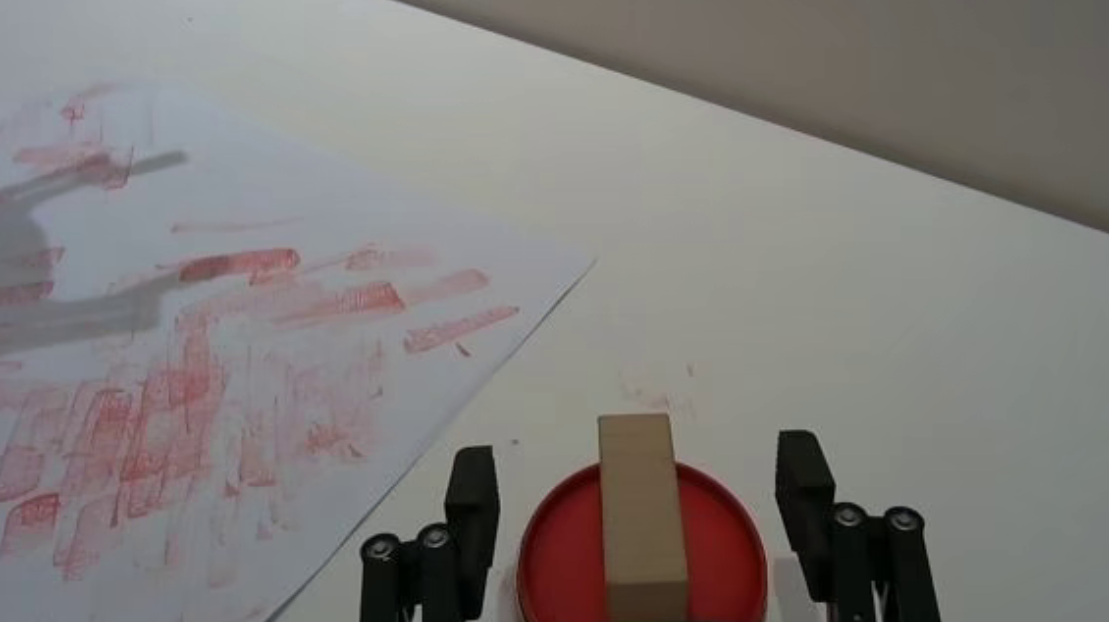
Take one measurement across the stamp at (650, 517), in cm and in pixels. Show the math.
True size ≈ 1.6 cm
Endpoints: (603, 521), (682, 516)
Size in the image = √((682 - 603)² + (521 - 516)²) = 79 px
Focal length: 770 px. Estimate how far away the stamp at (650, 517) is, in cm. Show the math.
Distance = focal length × true size / size in the image = 770 × 1.6 / 79 = 15.6 cm
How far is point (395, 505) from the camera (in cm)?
21.4
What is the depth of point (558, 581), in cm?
19.0
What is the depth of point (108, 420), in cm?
23.1
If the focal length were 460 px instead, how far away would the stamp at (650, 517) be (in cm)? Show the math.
Distance = focal length × true size / size in the image = 460 × 1.6 / 79 = 9.3 cm
